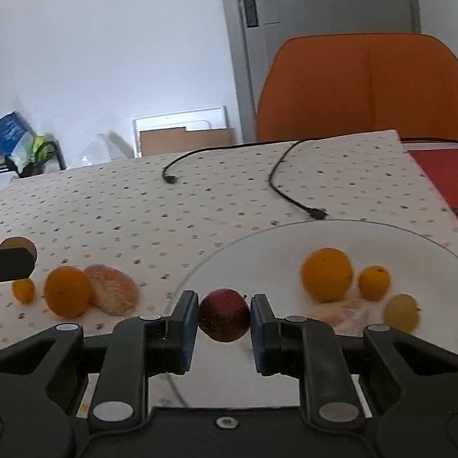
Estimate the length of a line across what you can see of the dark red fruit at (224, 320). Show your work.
Actual size ≈ 1.9 cm
Endpoints: (224, 288), (224, 342)
Apparent size = 342 − 288 = 54 px
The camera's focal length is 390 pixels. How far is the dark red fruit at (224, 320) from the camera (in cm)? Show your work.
Depth = focal length × actual size ÷ apparent size = 390 × 1.9 ÷ 54 = 13.7 cm
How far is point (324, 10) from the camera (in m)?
1.539
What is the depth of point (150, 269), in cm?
35.7
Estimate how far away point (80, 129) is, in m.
1.946
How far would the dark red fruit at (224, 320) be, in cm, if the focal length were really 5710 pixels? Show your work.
Depth = focal length × actual size ÷ apparent size = 5710 × 1.9 ÷ 54 = 200.9 cm
